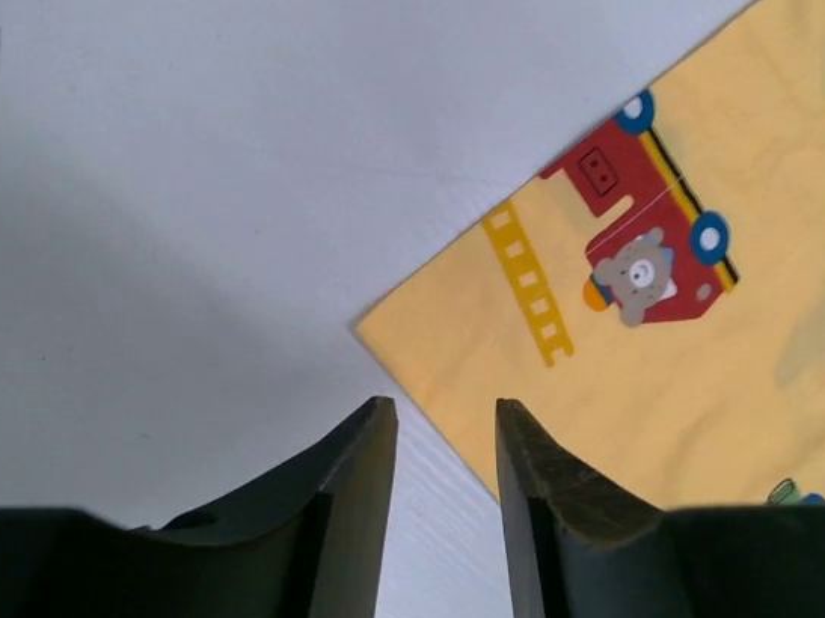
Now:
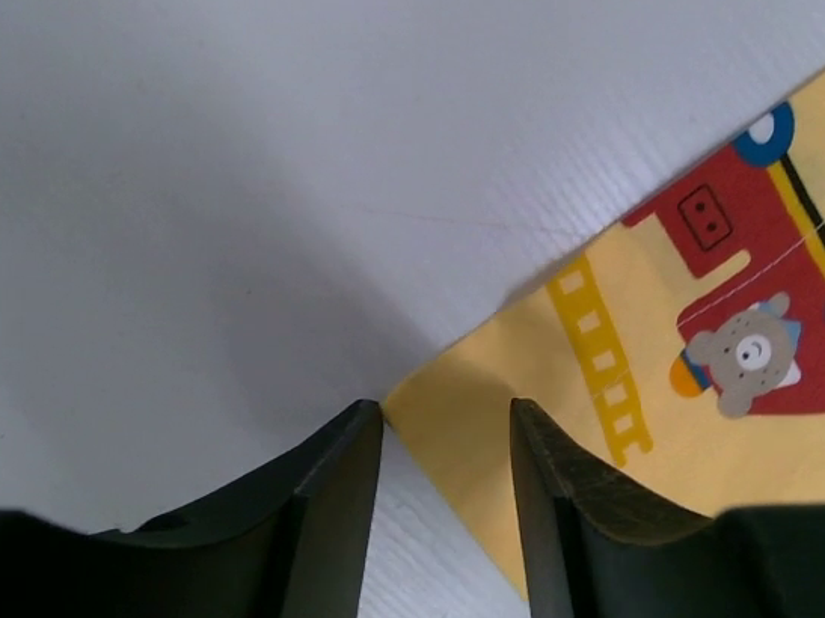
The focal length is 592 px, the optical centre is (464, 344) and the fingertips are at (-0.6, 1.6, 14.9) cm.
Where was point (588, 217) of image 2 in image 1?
[513, 172]
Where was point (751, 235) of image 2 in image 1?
[632, 185]
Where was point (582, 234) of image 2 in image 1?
[510, 184]
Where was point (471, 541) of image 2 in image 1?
[439, 440]
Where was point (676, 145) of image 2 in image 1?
[573, 119]
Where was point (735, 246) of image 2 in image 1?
[621, 192]
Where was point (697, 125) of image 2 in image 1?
[587, 104]
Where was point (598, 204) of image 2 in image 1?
[519, 161]
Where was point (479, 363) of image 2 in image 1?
[435, 286]
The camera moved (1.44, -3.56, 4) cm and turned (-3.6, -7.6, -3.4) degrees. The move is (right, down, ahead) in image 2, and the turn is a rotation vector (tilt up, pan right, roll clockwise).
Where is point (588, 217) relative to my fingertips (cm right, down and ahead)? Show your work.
Same point in image 1: (513, 172)
Lens distortion: small
Corrected for the turn = (513, 172) rotated by (3.6, 7.6, 3.4) degrees = (607, 132)
Disparity in y = 132 - 217 = -85 px
Pixels from centre = 132 - 344 = -212 px
Depth = (focal length · move down - pixels from centre · move ahead) / disparity = (592 · (-3.56) - (-212) · 4) / (-85) = (-2107.52 - (-848)) / (-85) = -1259.52 / (-85) = 14.8 cm
Right of the camera = (x - centre x) · depth / focal length = (588 - 464) · 14.8 / 592 = 3.1 cm
Down from the camera = (y - centre y) · depth / focal length = (217 - 344) · 14.8 / 592 = -3.2 cm
From the fingertips = (right, down, depth) - fingertips = (3.1, -3.2, 14.8) - (-0.6, 1.6, 14.9) = (3.7, -4.8, -0.1) cm
Between the fingers? no
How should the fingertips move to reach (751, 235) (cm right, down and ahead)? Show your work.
Same point in image 1: (632, 185)
Lens distortion: small
Corrected for the turn = (632, 185) rotated by (3.6, 7.6, 3.4) degrees = (736, 149)
Disparity in y = 149 - 235 = -86 px
Pixels from centre = 149 - 344 = -195 px
Depth = (focal length · move down - pixels from centre · move ahead) / disparity = (592 · (-3.56) - (-195) · 4) / (-86) = (-2107.52 - (-780)) / (-86) = -1327.52 / (-86) = 15.4 cm
Right of the camera = (x - centre x) · depth / focal length = (751 - 464) · 15.4 / 592 = 7.5 cm
Down from the camera = (y - centre y) · depth / focal length = (235 - 344) · 15.4 / 592 = -2.8 cm
From the fingertips = (right, down, depth) - fingertips = (7.5, -2.8, 15.4) - (-0.6, 1.6, 14.9) = (8.1, -4.4, 0.5) cm
Between the fingers? no
